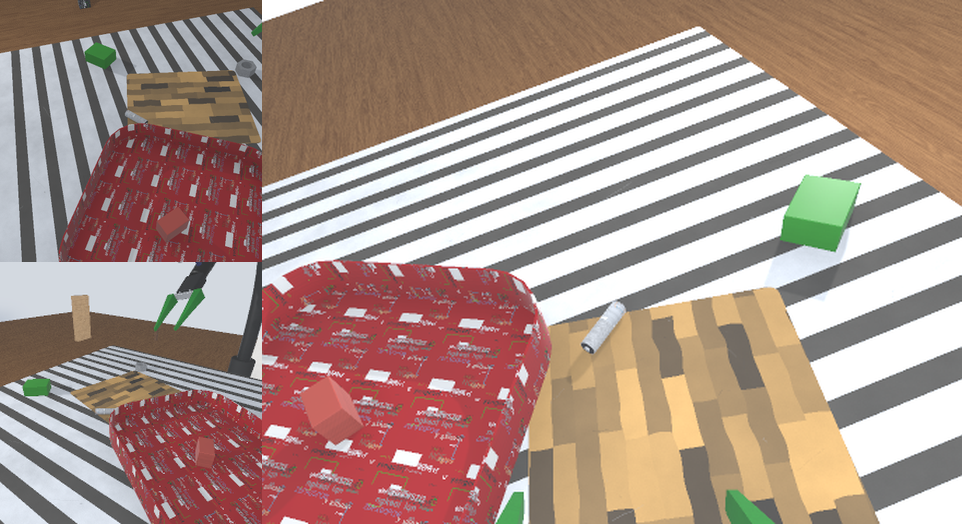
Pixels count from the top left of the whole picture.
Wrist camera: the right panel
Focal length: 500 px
Check whether the block at (331, 411) sits less than 0.5 meters away from the jaw tips.
yes

How far should the hand move laterally to line up with the tray at (359, 501)? Answer in metres. Count right as positive.
-0.176

How far should the fingers shift up or down, in the wrist frame, to be in line with the battery at (602, 327)? Answer in metres. Count down as positive.
-0.011

Determine the vertical component, in the gripper camera image, of the tray at (359, 501)'s offset from the gripper's pointing line. Answer in metres. Use signs: + is down.
0.111

What is the depth value of the battery at (602, 327)? Answer in metres.
0.414

